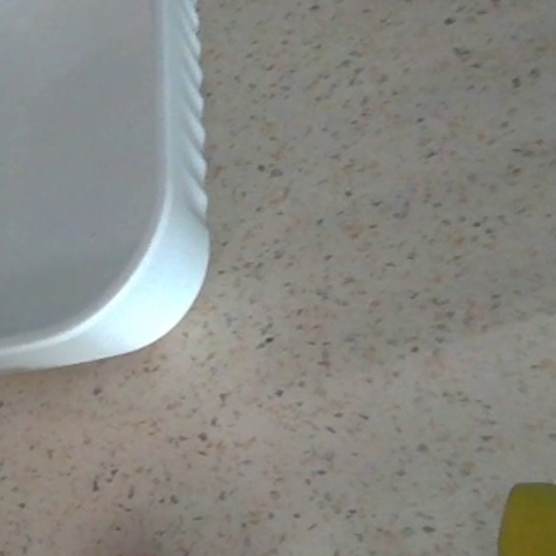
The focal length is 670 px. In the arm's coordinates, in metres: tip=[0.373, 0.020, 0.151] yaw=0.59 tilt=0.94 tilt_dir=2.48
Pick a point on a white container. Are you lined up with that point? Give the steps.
White container: at (9, 143)
Going straight down, the gripper lands at: (383, 541)
Offset right in the picture: about -0.162 m
Offset up in the picture: about 0.190 m
Picture right, in the arm's axes = (cos(yaw), sin(yaw)) = (cos(0.59), sin(0.59)) = (0.831, 0.556)
Picture up, in the arm's axes = (-sin(yaw), cos(yaw)) = (-0.556, 0.831)
Move = offset right * picture right + offset up * picture up = -0.162 * (0.831, 0.556) + 0.190 * (-0.556, 0.831) = (-0.240, 0.068) m
New position = tip + move = (0.373, 0.020) + (-0.240, 0.068) = (0.133, 0.088) m
Distance to move = sqrt((-0.240)^2 + 0.068^2) = 0.249 m
Lined up (within 0.02 m)? 0.249 >= 0.02, so no
